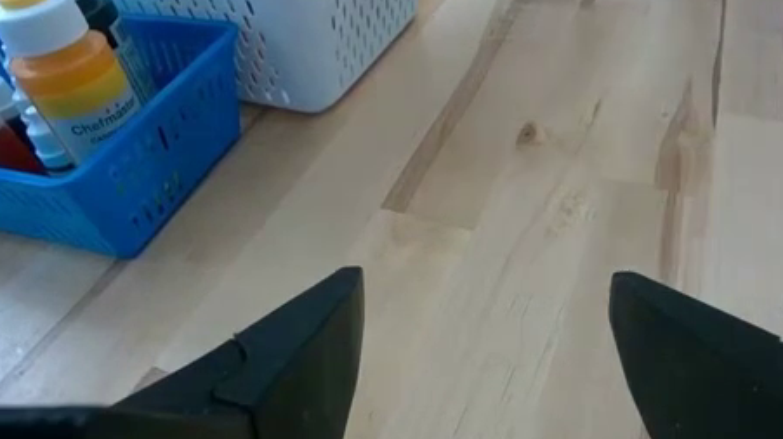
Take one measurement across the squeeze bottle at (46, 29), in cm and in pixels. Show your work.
Actual span ≈ 3.0 cm
Opposite edges: (9, 57), (77, 8)
Span in pixels = √((77 − 9)² + (57 − 8)²) = 84 px
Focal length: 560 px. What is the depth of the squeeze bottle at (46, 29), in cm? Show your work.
Depth = focal length × actual span / span in pixels = 560 × 3.0 / 84 = 20.0 cm
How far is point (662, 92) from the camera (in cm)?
28.9
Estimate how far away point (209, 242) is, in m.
0.238
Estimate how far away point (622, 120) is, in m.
0.275
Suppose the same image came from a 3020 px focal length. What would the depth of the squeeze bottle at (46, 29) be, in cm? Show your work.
Depth = focal length × actual span / span in pixels = 3020 × 3.0 / 84 = 107.9 cm
